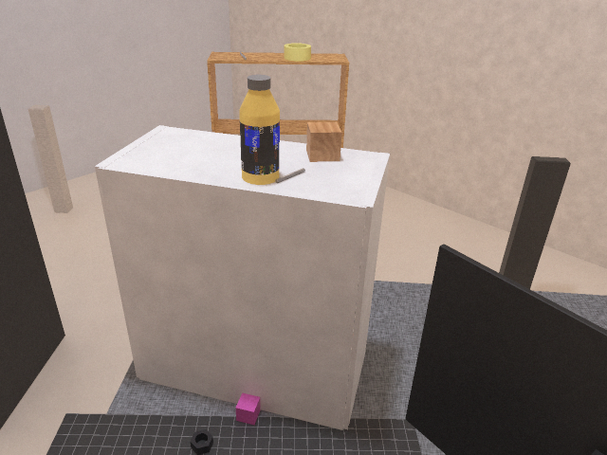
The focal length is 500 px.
Q: From the camera, how far is the cube located at (248, 409) (millimeters)? Just the number.
A: 852
Q: From the camera, how far is the nut located at (199, 437) (millimeters)? Just the number.
A: 830
Q: From the camera, how far is the spot at (343, 419) (millimeters)? Just the number.
A: 847
Q: From the camera, how far is the block located at (323, 141) (millimeters)? Just the number.
A: 748
Q: From the camera, how far is the bottle located at (260, 133) (millimeters)? Just the number.
A: 651
